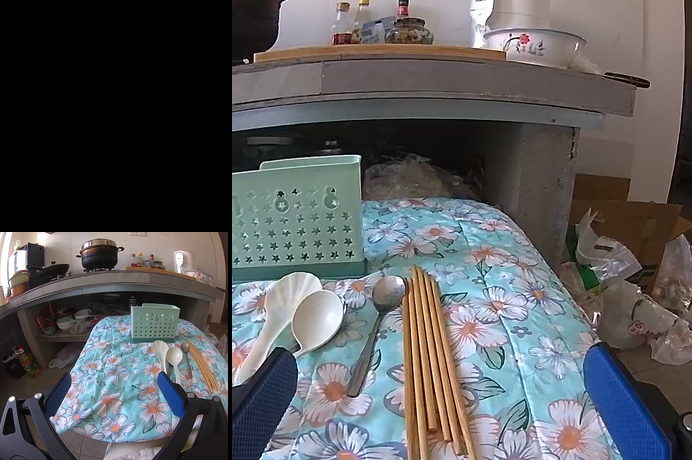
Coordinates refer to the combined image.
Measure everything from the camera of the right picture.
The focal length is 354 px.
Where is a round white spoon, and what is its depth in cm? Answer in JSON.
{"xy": [318, 312], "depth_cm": 32.9}
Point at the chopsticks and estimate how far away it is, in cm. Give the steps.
Location: (431, 367)
Edge pixels: (402, 378), (457, 365)
Size in the image = √((457 - 402)² + (378 - 365)²) = 57 px
Physical size ≈ 4.6 cm
Distance from the camera = focal length × physical size / size in the image = 354 × 4.6 / 57 = 28.6 cm
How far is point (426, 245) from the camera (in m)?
0.49
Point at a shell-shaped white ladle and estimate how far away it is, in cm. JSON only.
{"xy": [270, 321], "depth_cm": 32.9}
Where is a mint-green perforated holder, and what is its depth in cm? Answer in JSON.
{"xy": [292, 223], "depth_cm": 38.6}
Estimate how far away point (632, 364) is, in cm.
95.8
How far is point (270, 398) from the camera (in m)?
0.09
